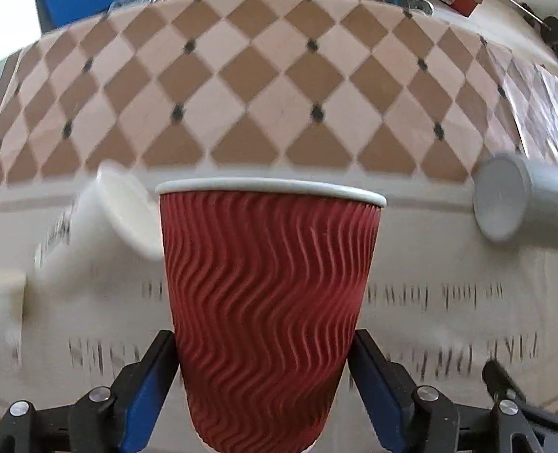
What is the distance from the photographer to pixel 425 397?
2.61 inches

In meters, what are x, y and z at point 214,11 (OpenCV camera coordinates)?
(-0.067, -0.243, 0.268)

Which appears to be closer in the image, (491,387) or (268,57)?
(491,387)

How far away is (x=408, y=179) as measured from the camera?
246mm

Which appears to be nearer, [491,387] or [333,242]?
[333,242]

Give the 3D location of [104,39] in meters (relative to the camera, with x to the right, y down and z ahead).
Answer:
(-0.199, -0.229, 0.259)

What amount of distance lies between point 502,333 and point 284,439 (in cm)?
27.1

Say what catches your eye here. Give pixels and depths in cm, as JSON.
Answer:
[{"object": "red ripple paper cup", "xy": [267, 314], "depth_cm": 7.5}, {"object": "white paper cup", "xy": [103, 228], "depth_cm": 16.1}]

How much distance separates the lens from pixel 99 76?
251 millimetres

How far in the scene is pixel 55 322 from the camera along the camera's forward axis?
0.211 meters

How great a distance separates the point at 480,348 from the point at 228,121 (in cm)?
31.6

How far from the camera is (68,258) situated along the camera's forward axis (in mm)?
165

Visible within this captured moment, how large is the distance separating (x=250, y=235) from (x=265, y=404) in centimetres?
5.3

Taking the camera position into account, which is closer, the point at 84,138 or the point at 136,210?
the point at 136,210

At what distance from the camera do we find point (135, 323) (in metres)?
0.216

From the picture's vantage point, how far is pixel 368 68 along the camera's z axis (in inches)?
10.36

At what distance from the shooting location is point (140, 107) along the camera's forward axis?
0.246m

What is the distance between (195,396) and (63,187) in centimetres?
24.7
